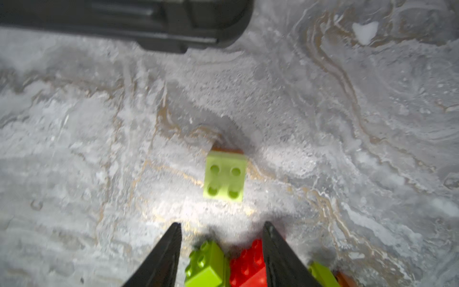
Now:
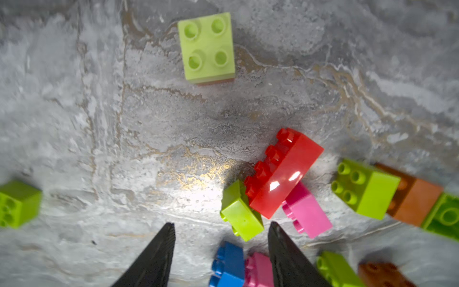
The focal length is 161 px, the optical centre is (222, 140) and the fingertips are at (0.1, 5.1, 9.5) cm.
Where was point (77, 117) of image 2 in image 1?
[97, 174]
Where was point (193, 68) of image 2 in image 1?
[210, 194]
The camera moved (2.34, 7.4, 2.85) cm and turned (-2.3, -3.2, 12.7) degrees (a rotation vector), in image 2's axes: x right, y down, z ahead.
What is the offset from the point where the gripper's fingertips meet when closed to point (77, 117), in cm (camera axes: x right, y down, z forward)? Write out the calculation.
In image 1: (97, 174)
Lens distortion: small
Corrected for the turn = (97, 174) rotated by (2.3, 3.2, -12.7) degrees = (121, 190)
Disparity in y = 190 - 117 = 73 px
Pixels from centre = 190 - 140 = 50 px
Depth = (focal length × move down - pixels from centre × move ahead) / disparity = (161 × 7.4 - 50 × 2.85) / 73 = (1191.4 - 142.5) / 73 = 1048.9 / 73 = 14.4 cm
Right of the camera ≈ -13.1 cm
Down from the camera ≈ -1.9 cm
From the fingertips = (right, down, depth) - fingertips = (-13.1, -1.9, 14.4) - (0.1, 5.1, 9.5) = (-13.2, -7.0, 4.9) cm
Would closing now pinch that exact spot? no
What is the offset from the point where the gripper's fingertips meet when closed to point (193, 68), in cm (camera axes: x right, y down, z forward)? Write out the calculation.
In image 1: (210, 194)
Lens distortion: small
Corrected for the turn = (210, 194) rotated by (2.3, 3.2, -12.7) degrees = (230, 187)
Disparity in y = 187 - 68 = 119 px
Pixels from centre = 187 - 140 = 47 px
Depth = (focal length × move down - pixels from centre × move ahead) / disparity = (161 × 7.4 - 47 × 2.85) / 119 = (1191.4 - 133.95) / 119 = 1057.45 / 119 = 8.9 cm
Right of the camera ≈ -1.6 cm
Down from the camera ≈ -3.7 cm
From the fingertips = (right, down, depth) - fingertips = (-1.6, -3.7, 8.9) - (0.1, 5.1, 9.5) = (-1.7, -8.8, -0.6) cm
Would closing now pinch that exact spot? no
